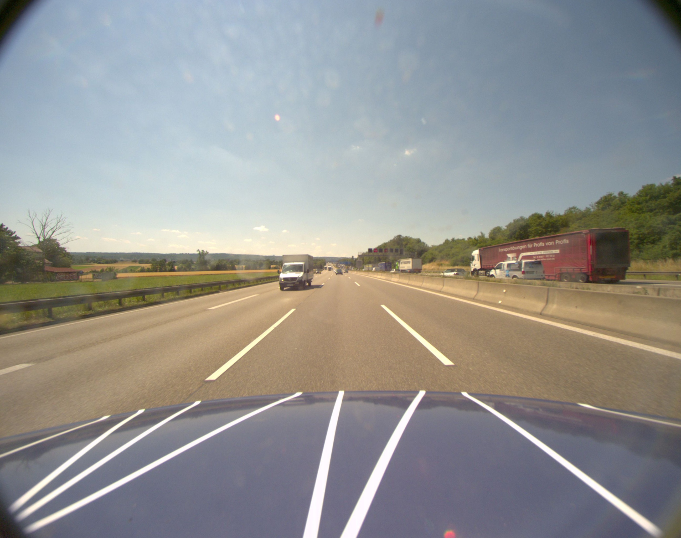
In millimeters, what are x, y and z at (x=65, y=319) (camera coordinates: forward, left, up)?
(8683, 10025, -1732)

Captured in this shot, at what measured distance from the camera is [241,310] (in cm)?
1052

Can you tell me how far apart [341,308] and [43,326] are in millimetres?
10081

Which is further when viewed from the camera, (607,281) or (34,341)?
(607,281)

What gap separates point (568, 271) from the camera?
19416 mm

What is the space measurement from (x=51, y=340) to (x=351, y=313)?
28.3 ft

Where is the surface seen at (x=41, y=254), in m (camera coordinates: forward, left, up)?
(56.46, 70.92, 4.06)

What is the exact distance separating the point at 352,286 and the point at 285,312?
1257 cm

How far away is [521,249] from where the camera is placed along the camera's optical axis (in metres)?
24.5

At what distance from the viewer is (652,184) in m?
32.3

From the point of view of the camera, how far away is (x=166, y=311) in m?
11.0

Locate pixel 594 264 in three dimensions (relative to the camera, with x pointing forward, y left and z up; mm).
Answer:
(17367, -18376, 482)

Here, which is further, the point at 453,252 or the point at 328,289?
the point at 453,252

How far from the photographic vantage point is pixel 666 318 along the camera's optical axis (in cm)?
435

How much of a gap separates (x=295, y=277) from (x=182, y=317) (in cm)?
994

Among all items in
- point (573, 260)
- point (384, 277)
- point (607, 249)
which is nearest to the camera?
point (607, 249)

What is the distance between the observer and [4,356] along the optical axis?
5.32m

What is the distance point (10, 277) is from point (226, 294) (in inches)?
2650

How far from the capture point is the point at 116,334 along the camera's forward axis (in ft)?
22.7

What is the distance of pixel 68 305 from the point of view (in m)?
8.79

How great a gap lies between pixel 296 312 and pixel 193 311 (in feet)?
16.1

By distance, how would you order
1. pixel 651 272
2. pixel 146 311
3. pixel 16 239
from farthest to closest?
1. pixel 16 239
2. pixel 651 272
3. pixel 146 311

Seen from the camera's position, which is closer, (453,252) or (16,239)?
(16,239)
